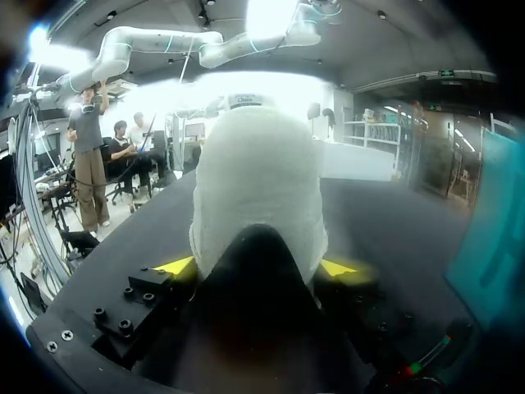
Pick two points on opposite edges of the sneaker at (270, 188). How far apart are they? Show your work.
True size ~ 6.1 cm
Opposite edges: (196, 184), (320, 192)
Apparent size = sqrt((320 - 196)**2 + (192 - 184)**2) = 124 px
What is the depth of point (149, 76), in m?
3.328
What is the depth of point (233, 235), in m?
0.075
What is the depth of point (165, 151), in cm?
206.3
